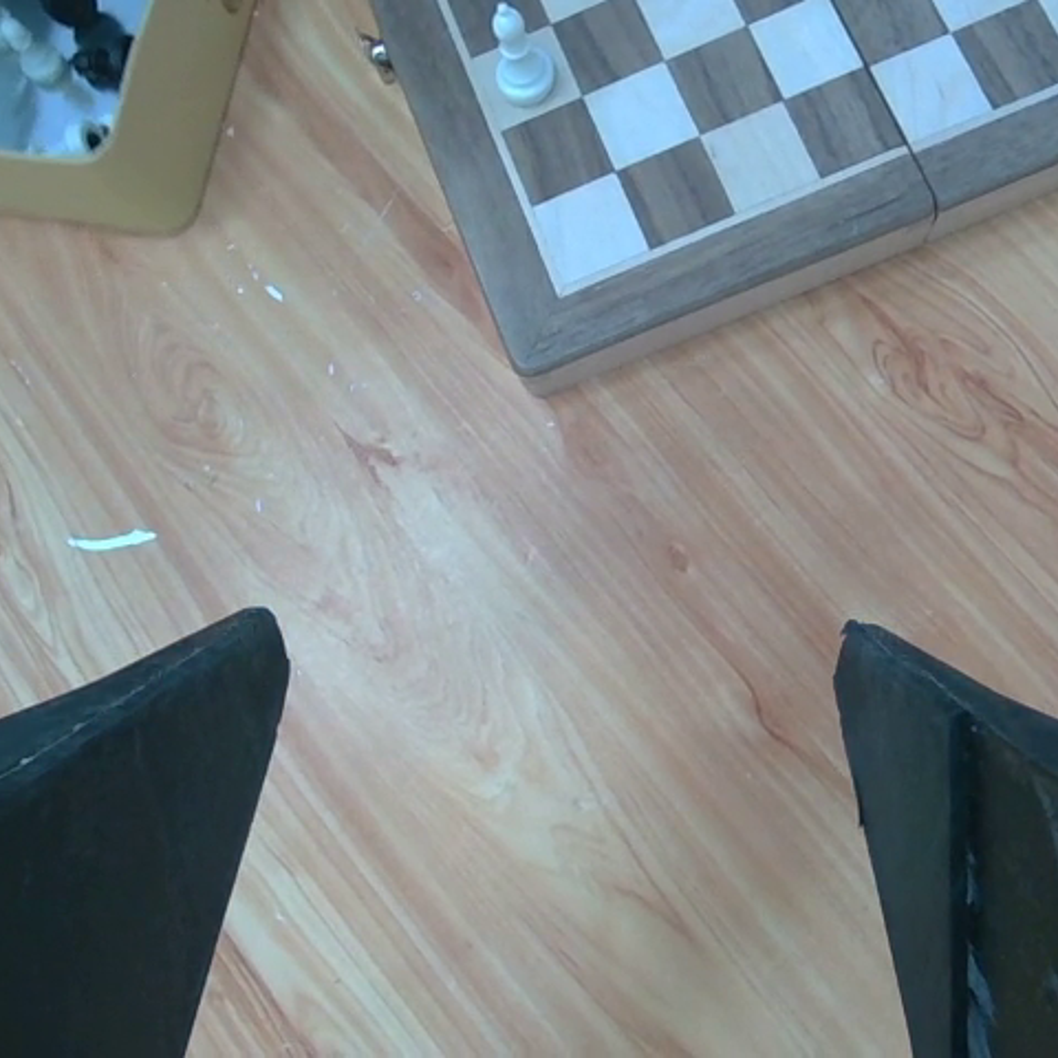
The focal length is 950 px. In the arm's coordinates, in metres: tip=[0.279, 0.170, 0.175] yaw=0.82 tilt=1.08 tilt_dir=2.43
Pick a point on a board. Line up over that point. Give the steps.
Board: pixel (763, 142)
Where the gripper would land: (622, 678)
Gap right in the image ≈ 0.050 m
Gap up in the image ≈ 0.171 m
Image right, in the arm's axes = (cos(yaw), sin(yaw)) = (cos(0.82), sin(0.82)) = (0.682, 0.731)
Image up, in the arm's axes = (-sin(yaw), cos(yaw)) = (-0.731, 0.682)
Move = gap right × image right + gap up × image up = 0.050 × (0.682, 0.731) + 0.171 × (-0.731, 0.682) = (-0.091, 0.153) m
Goal = tip + move = (0.279, 0.170) + (-0.091, 0.153) = (0.188, 0.323) m
Length of the move = √((-0.091)² + 0.153²) = 0.178 m
Lined up already (within 0.02 m)? 0.178 ≥ 0.02, so no
